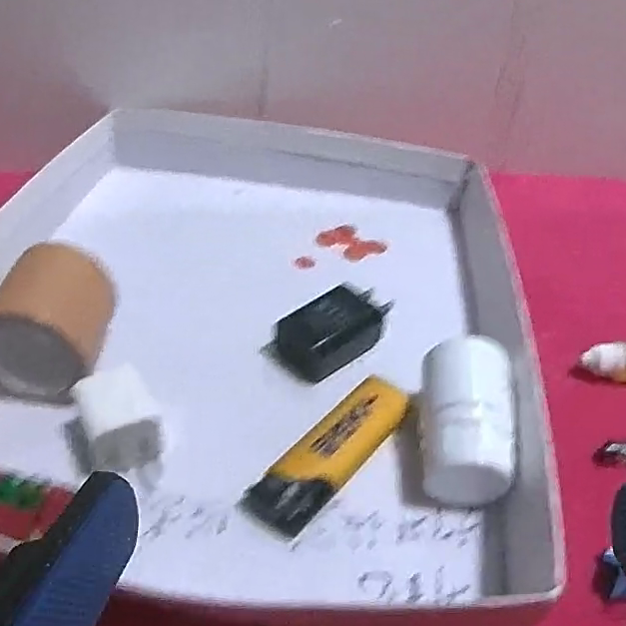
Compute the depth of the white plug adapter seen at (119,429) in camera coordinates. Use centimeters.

Around 19.5 cm.

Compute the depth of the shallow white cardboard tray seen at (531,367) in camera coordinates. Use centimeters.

Around 23.3 cm.

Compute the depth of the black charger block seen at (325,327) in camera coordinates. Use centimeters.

Around 25.9 cm.

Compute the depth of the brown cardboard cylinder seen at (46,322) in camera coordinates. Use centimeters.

Around 19.9 cm.

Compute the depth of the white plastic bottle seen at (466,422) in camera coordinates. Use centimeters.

Around 21.3 cm.

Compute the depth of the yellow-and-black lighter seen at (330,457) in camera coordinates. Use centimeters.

Around 21.4 cm.

